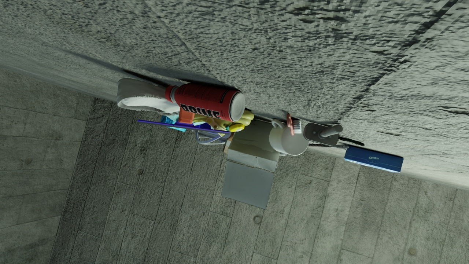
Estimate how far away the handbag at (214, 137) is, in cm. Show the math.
Edge pixels: (194, 131), (231, 133)
Physical span across the line of sight ≈ 16.1 cm
Span in the image = sqrt((231 - 194)^2 + (133 - 131)^2) = 37 px
Focal length ≈ 340 px
Distance from the camera = focal length * physical span / span in the image = 340 * 16.1 / 37 = 147.9 cm
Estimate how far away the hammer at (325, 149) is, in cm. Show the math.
Edge pixels: (308, 146), (346, 150)
Physical span across the line of sight ≈ 15.3 cm
Span in the image = sqrt((346 - 308)^2 + (150 - 146)^2) = 38 px
Distance from the camera = focal length * physical span / span in the image = 340 * 15.3 / 38 = 136.9 cm
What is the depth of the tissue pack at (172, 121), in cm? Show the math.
Edge pixels: (160, 121), (185, 129)
Physical span across the line of sight ≈ 9.9 cm
Span in the image = sqrt((185 - 160)^2 + (129 - 121)^2) = 26 px
Distance from the camera = focal length * physical span / span in the image = 340 * 9.9 / 26 = 129.5 cm
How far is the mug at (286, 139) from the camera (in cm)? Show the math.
Edge pixels: (269, 141), (308, 141)
Physical span across the line of sight ≈ 12.0 cm
Span in the image = 308 - 269 = 39 px
Distance from the camera = focal length * physical span / span in the image = 340 * 12.0 / 39 = 104.6 cm
